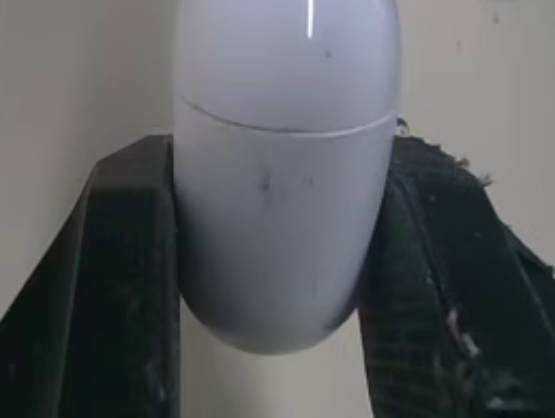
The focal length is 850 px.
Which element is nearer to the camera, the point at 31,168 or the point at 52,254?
the point at 52,254

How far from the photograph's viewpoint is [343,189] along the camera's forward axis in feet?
0.239

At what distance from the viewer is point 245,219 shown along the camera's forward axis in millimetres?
73

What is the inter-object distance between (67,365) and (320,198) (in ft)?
0.081

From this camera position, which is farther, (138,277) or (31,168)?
(31,168)

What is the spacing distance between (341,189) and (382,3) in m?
0.016

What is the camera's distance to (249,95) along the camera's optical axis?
0.068 metres

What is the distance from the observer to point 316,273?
0.077 metres

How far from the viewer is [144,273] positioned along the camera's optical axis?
2.62 inches

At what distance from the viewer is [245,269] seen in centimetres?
7.6

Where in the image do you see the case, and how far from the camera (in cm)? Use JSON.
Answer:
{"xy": [286, 116], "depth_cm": 6.8}

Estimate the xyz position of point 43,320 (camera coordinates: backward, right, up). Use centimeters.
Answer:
(-6.6, -1.8, -0.9)

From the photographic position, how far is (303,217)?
0.073 metres

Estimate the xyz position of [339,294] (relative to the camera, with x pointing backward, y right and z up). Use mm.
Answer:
(-80, 6, -8)

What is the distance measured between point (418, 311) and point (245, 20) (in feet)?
0.089

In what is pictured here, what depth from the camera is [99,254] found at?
68 mm
